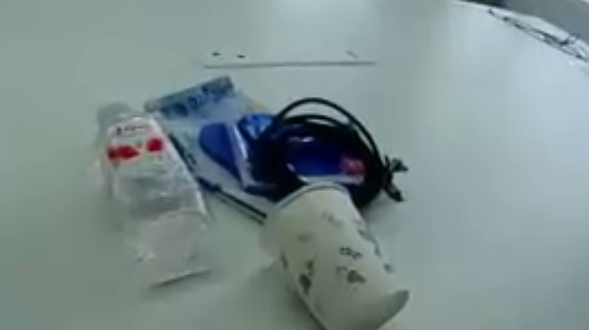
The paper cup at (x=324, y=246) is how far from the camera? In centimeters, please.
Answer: 26.8 centimeters.
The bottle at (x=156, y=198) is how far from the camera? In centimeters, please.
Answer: 28.3 centimeters.
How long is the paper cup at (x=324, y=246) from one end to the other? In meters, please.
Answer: 0.093 meters.
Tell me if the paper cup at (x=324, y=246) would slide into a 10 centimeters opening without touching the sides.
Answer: Yes.
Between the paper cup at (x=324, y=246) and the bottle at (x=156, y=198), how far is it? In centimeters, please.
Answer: 11.4 centimeters.
